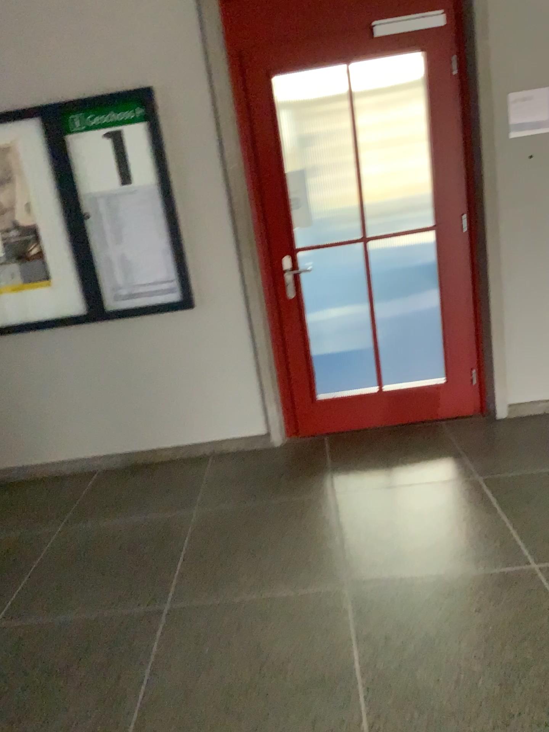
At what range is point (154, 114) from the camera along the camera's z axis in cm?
310

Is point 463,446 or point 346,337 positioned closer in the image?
point 463,446

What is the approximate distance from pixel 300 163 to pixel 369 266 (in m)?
0.66

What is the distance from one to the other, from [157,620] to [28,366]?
1.87 metres

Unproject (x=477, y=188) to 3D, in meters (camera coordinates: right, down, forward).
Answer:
(1.07, -0.88, 3.18)

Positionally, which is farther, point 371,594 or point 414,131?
point 414,131

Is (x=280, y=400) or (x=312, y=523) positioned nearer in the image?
(x=312, y=523)

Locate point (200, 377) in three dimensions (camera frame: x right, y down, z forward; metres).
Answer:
(-0.42, 0.11, 3.47)

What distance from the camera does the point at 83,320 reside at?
342cm

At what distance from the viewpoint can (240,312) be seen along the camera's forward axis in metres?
3.37

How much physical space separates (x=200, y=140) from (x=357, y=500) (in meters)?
1.96

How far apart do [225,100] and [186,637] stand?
8.14ft

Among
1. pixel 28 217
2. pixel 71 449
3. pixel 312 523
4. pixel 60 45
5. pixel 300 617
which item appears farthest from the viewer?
pixel 71 449

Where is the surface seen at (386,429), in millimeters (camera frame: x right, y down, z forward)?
(655, 412, 3531)

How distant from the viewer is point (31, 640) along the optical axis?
7.20ft

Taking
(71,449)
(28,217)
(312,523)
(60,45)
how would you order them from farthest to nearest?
(71,449)
(28,217)
(60,45)
(312,523)

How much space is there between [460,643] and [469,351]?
187 centimetres

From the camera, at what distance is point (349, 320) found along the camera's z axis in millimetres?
3400

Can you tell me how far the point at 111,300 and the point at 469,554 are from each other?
2.22 meters

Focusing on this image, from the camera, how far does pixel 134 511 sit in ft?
9.91

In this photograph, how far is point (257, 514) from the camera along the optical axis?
9.30 feet

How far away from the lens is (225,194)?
3.20m

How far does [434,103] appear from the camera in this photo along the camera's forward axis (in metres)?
3.10
